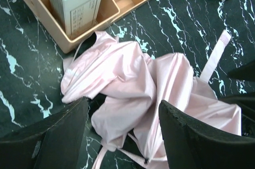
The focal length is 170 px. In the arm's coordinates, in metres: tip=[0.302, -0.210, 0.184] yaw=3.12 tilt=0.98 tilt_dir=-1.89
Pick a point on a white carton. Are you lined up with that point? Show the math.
White carton: at (74, 7)
Spot straight below the gripper: (95, 95)
Gap right in the picture ≈ -0.033 m
Gap up in the picture ≈ 0.102 m
Picture right, in the arm's axes = (cos(yaw), sin(yaw)) = (cos(3.12), sin(3.12)) = (-1.000, 0.022)
Picture up, in the arm's axes = (-sin(yaw), cos(yaw)) = (-0.022, -1.000)
Move = gap right * picture right + gap up * picture up = -0.033 * (-1.000, 0.022) + 0.102 * (-0.022, -1.000) = (0.031, -0.103) m
Goal = tip + move = (0.302, -0.210) + (0.031, -0.103) = (0.333, -0.313) m
Length of the move = sqrt(0.031^2 + (-0.103)^2) = 0.108 m
Lined up (within 0.02 m)? 0.108 >= 0.02, so no
